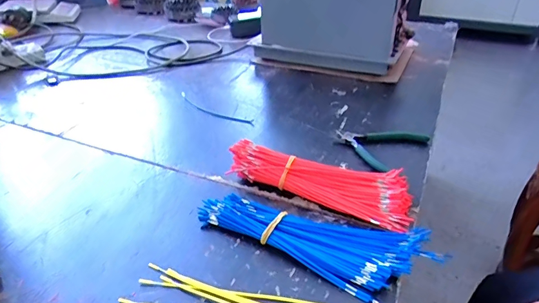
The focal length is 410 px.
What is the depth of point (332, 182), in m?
0.54
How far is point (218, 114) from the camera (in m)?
0.78
